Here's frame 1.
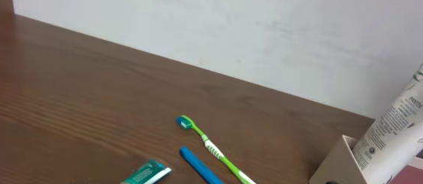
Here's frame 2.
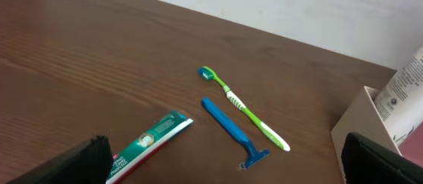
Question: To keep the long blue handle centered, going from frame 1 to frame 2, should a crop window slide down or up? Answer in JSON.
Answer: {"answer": "up"}

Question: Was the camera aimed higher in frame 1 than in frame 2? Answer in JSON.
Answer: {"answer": "yes"}

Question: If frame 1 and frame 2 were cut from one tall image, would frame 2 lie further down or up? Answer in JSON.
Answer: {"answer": "down"}

